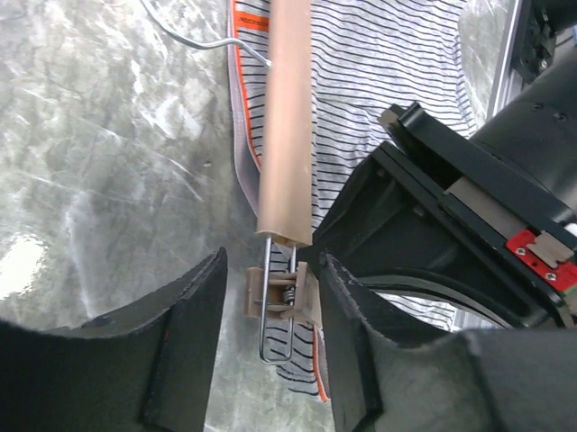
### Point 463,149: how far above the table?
5.3 inches

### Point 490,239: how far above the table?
5.8 inches

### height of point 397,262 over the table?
4.1 inches

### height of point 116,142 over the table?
0.0 inches

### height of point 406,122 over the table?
4.4 inches

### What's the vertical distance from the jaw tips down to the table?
3.1 inches

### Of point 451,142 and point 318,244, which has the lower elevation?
Point 318,244

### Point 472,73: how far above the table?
0.0 inches

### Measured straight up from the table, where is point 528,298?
6.1 inches

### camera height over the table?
8.3 inches

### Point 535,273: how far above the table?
6.3 inches

